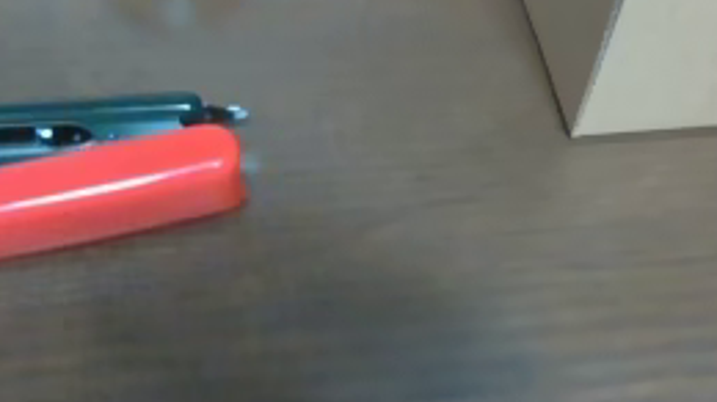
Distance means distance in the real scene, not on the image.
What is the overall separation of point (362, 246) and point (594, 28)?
0.087 metres

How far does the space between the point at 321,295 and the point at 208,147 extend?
0.154 feet

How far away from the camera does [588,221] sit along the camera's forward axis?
0.252 meters

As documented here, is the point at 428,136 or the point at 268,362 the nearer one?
the point at 268,362

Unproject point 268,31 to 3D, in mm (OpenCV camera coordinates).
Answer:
(-27, -53, 290)

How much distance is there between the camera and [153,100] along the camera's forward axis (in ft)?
0.815

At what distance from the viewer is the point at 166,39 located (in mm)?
285

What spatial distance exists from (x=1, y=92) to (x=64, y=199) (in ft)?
0.200

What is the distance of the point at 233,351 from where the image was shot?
0.744 feet

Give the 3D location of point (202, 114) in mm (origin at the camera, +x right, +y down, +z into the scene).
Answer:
(-40, -23, 247)

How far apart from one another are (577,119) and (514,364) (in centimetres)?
7.9

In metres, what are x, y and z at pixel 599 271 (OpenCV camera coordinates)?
(0.067, 0.020, 0.243)

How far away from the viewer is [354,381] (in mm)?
223

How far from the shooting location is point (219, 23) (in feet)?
0.956

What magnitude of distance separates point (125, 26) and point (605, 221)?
15.7 centimetres

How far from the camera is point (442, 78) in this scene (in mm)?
282

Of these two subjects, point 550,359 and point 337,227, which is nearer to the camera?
point 550,359

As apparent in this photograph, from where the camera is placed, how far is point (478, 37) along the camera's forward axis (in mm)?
294

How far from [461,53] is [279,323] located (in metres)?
0.111

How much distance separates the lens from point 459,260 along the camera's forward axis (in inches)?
9.58
